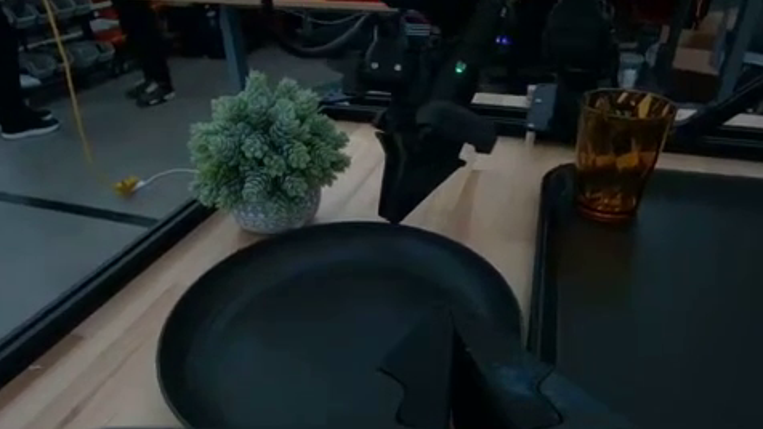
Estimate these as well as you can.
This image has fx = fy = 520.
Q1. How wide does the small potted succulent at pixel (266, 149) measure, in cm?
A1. 11 centimetres

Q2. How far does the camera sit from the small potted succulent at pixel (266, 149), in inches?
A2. 17 inches

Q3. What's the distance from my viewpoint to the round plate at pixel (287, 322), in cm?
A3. 40 centimetres

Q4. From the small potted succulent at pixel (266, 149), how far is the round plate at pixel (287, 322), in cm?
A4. 15 centimetres

